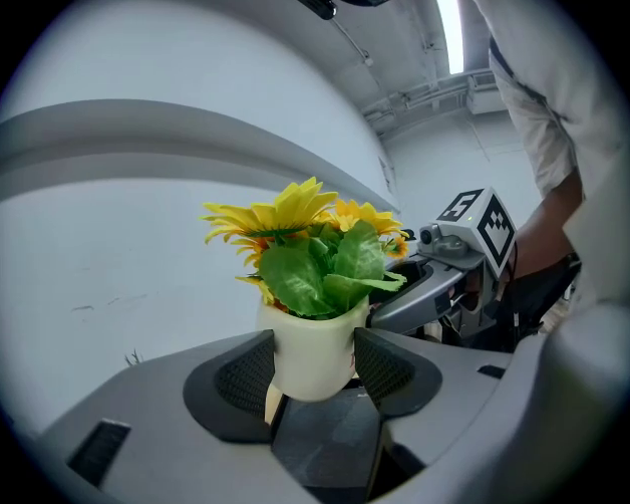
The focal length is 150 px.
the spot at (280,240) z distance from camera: 10 centimeters
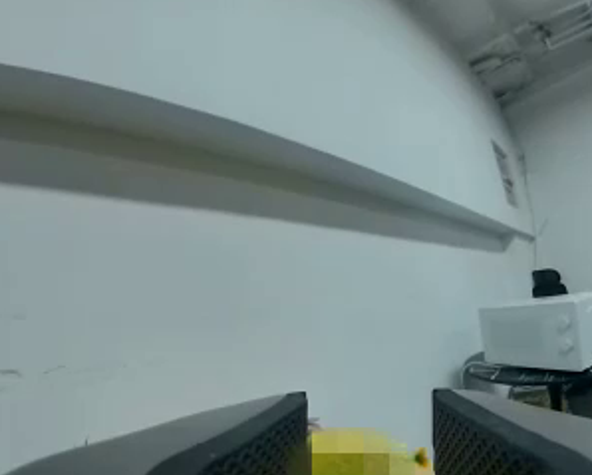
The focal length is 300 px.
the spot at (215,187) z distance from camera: 79 centimeters
